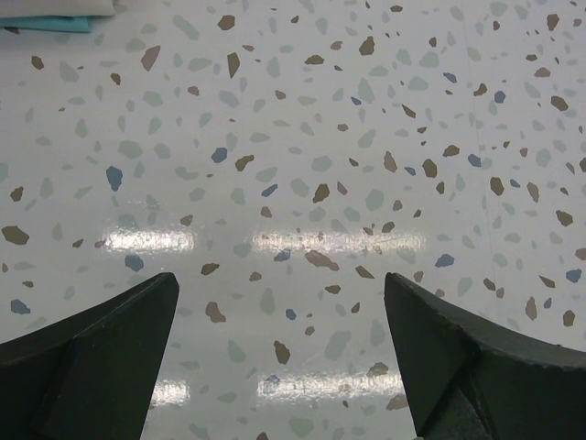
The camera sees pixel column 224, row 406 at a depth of 274 millimetres.
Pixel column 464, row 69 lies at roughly 369 millimetres from the camera.
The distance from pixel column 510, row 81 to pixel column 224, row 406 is 419 millimetres.
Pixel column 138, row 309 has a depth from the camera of 112 millimetres.
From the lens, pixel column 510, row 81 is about 375 millimetres away.
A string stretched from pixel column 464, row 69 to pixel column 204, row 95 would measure 267 millimetres.
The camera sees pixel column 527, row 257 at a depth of 338 millimetres.
